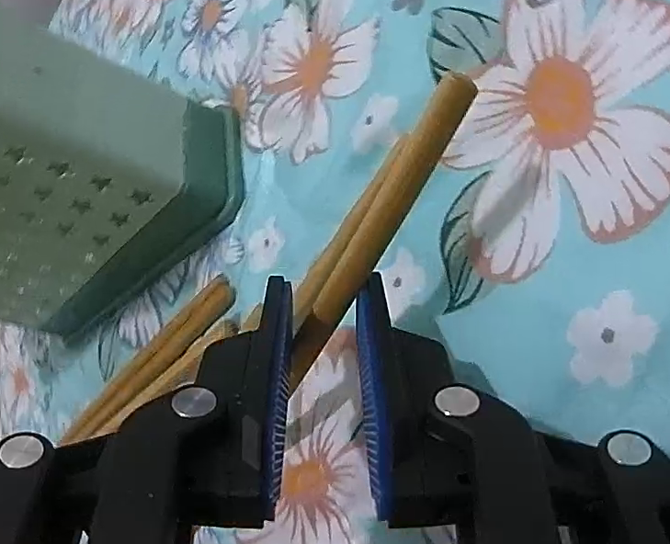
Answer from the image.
From the camera, how far is point x=636, y=398, in cm? Leave out the unit.
9.4
Point x=310, y=456 nearer to the lens than point x=624, y=29? Return a boolean.
false
distance from camera to point x=256, y=199, in cm? Leave out the unit.
19.7
Which of point x=255, y=49 and point x=618, y=99 is at the front, depth-wise?
point x=618, y=99
What depth does the camera see point x=488, y=299 at, in cm? Leave out the unit.
12.2
How far would I have to move to get from point x=636, y=398 to point x=624, y=29 in a straight line, in cm? Leave out the unit.
7.6
What is the direct line distance between point x=488, y=299 and point x=618, y=99, in cm? Leave out the unit.
5.1
